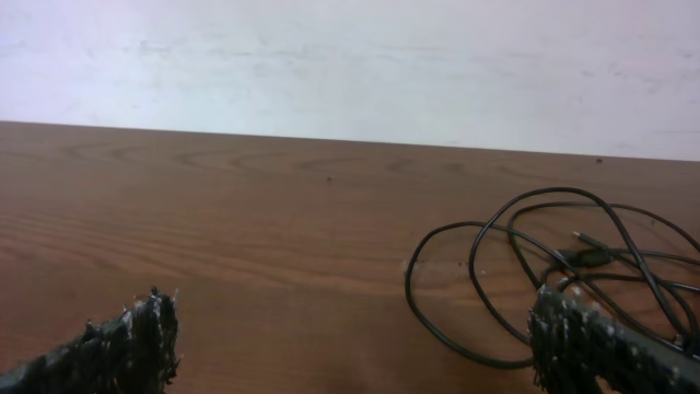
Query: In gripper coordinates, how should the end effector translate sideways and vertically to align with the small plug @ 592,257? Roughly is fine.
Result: right 10 in / down 5 in
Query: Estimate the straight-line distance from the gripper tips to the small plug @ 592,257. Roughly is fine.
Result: 14 in
